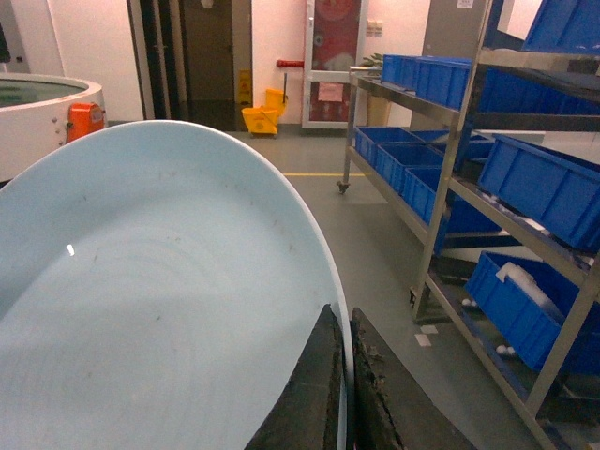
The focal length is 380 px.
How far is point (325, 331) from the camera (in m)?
0.083
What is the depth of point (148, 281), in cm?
13.4
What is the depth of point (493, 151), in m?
1.212
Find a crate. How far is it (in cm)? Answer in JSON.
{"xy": [553, 187], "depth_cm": 97.2}
